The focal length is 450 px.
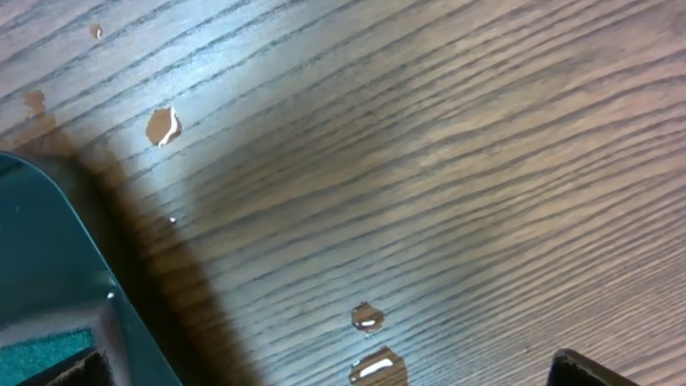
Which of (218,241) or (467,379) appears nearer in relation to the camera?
(218,241)

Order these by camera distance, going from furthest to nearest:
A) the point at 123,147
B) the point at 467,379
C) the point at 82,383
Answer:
the point at 467,379
the point at 123,147
the point at 82,383

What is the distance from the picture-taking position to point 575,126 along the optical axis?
206 mm

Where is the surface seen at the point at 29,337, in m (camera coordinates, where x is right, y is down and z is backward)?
(-0.114, 0.053, -0.158)

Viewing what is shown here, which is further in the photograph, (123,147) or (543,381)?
(543,381)

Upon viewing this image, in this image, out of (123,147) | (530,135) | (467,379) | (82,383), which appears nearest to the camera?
(82,383)

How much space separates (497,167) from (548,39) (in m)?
0.057

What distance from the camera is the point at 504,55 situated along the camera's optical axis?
19.3 centimetres

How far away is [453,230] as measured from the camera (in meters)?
0.207

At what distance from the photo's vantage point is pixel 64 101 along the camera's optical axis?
170 millimetres

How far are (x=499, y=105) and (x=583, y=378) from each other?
138mm

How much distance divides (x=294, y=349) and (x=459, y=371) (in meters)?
0.084

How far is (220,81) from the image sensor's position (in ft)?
0.584

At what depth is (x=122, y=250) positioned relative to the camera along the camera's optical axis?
6.70 inches

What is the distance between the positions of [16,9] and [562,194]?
23.6cm

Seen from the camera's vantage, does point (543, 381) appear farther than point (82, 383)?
Yes

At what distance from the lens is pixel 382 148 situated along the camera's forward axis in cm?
19.4

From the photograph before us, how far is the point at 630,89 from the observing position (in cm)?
20.6

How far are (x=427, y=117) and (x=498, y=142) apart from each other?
35 mm

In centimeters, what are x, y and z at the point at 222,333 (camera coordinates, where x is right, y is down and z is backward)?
(-5.4, 6.4, -20.1)

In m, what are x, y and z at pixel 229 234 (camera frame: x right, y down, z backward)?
(-0.049, 0.018, -0.191)

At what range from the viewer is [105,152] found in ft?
0.578

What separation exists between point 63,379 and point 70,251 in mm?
120
